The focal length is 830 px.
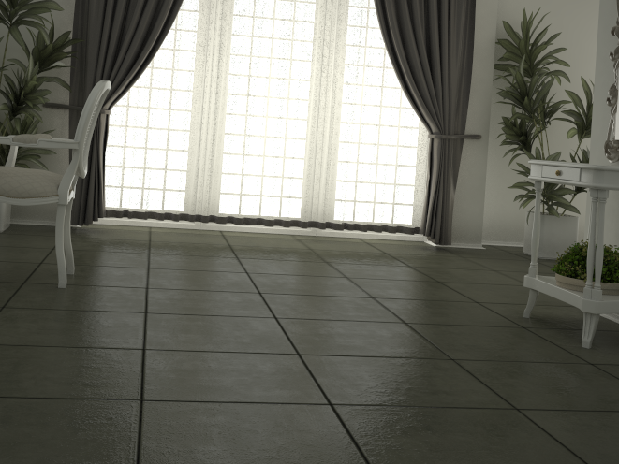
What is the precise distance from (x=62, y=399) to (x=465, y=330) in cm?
201

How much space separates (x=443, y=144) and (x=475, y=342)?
3.28m

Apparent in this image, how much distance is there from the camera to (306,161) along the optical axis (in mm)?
6803

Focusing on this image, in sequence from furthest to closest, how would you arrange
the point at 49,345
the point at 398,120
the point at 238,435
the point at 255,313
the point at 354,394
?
the point at 398,120
the point at 255,313
the point at 49,345
the point at 354,394
the point at 238,435

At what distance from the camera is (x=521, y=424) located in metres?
2.65

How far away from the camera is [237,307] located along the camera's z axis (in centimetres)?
402

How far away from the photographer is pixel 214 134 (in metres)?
6.60

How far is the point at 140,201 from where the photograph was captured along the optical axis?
21.6 feet

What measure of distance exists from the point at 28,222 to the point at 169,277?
7.74 ft

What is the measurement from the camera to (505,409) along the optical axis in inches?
110

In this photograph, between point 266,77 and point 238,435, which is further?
point 266,77

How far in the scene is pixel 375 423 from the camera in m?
2.54

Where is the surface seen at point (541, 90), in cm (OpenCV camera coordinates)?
(191, -116, 676)

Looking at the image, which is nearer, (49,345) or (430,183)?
(49,345)

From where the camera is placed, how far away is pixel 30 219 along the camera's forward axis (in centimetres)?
651

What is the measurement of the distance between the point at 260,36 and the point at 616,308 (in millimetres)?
3816

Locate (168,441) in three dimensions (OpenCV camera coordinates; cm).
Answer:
(-38, 55, 226)

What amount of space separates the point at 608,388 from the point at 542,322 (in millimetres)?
1125

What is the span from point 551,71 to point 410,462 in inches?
213

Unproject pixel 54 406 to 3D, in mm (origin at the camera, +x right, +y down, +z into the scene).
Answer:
(-737, 501, 2448)

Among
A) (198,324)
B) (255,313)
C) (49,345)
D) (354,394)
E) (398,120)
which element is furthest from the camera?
(398,120)

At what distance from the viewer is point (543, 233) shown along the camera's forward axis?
6.80 m

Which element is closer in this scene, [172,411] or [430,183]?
[172,411]
